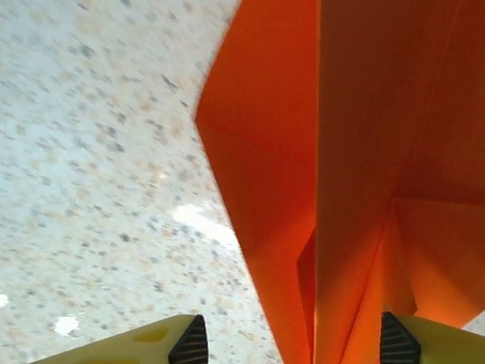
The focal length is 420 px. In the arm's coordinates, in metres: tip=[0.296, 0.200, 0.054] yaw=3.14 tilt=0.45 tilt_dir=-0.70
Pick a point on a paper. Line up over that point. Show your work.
Paper: pixel (425, 111)
Spot straight below the gripper: (344, 261)
Offset right in the picture ~ 0.024 m
Offset up in the picture ~ 0.049 m
Picture right, in the arm's axes = (cos(yaw), sin(yaw)) = (cos(3.14), sin(3.14)) = (-1.000, 0.002)
Picture up, in the arm's axes = (-sin(yaw), cos(yaw)) = (-0.002, -1.000)
Move = offset right * picture right + offset up * picture up = 0.024 * (-1.000, 0.002) + 0.049 * (-0.002, -1.000) = (-0.024, -0.049) m
Goal = tip + move = (0.296, 0.200) + (-0.024, -0.049) = (0.272, 0.151) m
Distance to move = sqrt((-0.024)**2 + (-0.049)**2) = 0.055 m
Lined up already (within 0.02 m)? 0.055 >= 0.02, so no
